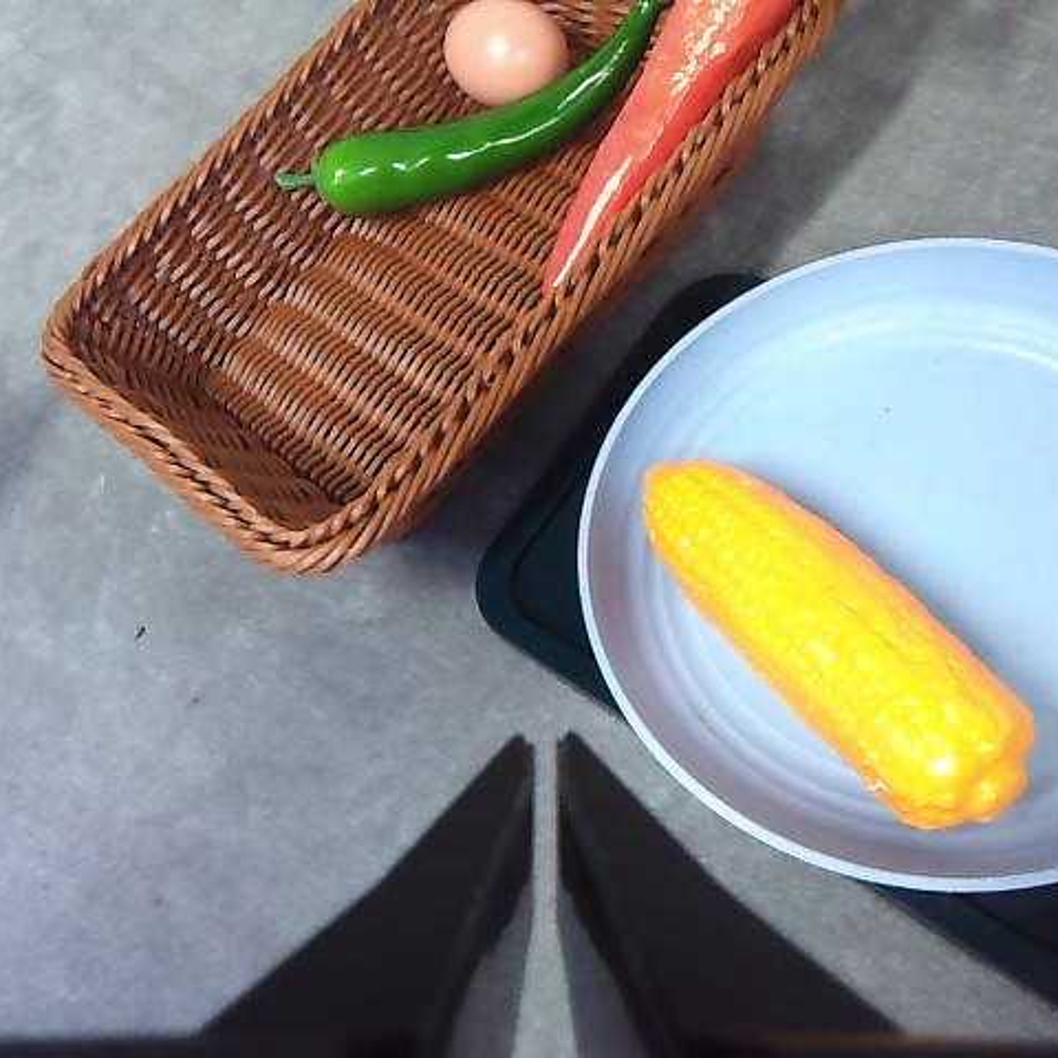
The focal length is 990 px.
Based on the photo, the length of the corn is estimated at 14 centimeters.
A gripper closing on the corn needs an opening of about 4 centimeters.
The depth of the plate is 31 centimeters.
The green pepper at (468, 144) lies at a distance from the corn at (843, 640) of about 26 centimeters.
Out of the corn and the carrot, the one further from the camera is the carrot.
